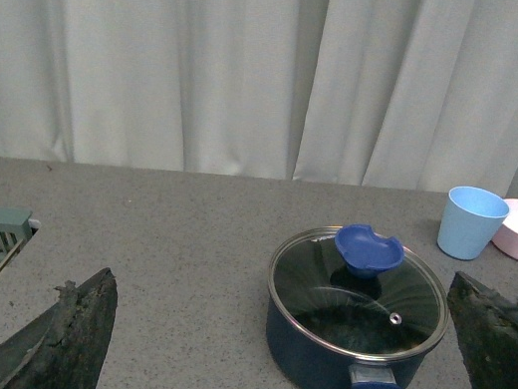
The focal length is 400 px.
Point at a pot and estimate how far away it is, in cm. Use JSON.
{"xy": [350, 338], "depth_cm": 32.9}
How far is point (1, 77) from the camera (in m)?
0.641
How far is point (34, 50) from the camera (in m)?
0.626
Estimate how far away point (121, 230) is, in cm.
56.9
